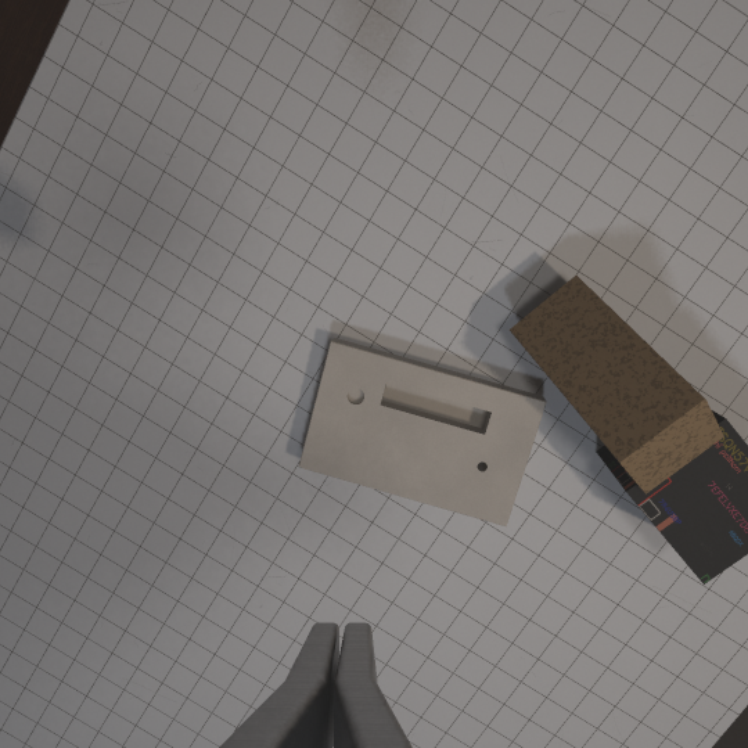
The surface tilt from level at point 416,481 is 0°.
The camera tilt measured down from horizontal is 78°.
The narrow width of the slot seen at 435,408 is 1.2 centimeters.
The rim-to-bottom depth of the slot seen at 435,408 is 1.2 centimeters.
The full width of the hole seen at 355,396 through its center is 0.9 centimeters.
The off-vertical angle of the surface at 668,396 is 42°.
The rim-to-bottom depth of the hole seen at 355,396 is 0.3 centimeters.
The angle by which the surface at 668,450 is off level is 42°.
